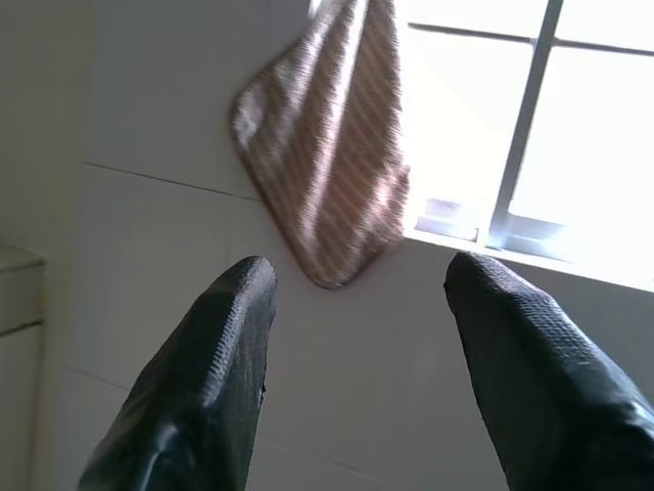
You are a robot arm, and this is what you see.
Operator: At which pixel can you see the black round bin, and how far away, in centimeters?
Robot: This photo doesn't show any black round bin.
Operator: Any cloth in view?
Robot: yes
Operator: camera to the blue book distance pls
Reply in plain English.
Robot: I can't answer that: there isn't a blue book in the photo.
